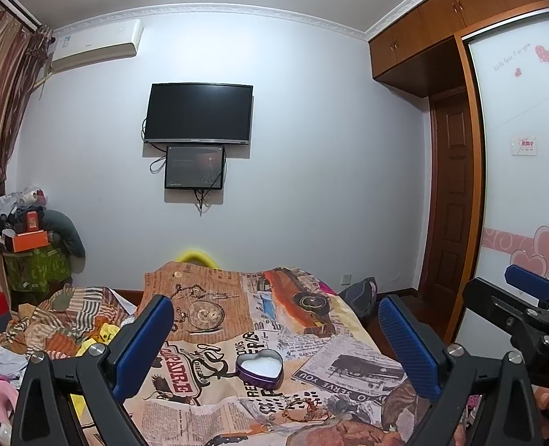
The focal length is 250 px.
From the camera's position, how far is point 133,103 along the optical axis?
1.415 m

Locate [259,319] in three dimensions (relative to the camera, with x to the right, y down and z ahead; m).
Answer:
(-0.049, 0.316, 0.768)

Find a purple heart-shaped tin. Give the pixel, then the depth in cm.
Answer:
(259, 367), 44.8 cm

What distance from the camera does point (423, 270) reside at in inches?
81.05

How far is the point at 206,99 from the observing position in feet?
4.833

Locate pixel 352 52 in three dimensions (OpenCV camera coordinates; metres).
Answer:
(0.683, -1.513, 1.737)

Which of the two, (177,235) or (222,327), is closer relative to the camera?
(222,327)

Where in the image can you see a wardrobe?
[533, 169]

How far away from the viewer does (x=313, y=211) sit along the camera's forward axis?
1826 millimetres

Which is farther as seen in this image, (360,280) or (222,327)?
(360,280)

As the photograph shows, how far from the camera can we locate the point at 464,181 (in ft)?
5.263

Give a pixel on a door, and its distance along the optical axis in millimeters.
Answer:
[451, 217], 1756 millimeters

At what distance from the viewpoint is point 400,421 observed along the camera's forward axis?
0.901 feet

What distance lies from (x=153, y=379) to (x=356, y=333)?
0.674 meters

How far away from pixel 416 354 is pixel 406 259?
2407 mm

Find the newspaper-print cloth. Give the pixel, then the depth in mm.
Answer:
[316,354], 529 mm

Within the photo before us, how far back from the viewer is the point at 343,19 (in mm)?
1549

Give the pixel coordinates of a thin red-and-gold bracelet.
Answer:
(303, 410)

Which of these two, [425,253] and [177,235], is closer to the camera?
[177,235]

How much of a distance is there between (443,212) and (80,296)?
2693 millimetres

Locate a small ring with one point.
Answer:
[264, 428]

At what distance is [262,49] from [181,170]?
3.710 ft

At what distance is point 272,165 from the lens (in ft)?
5.611
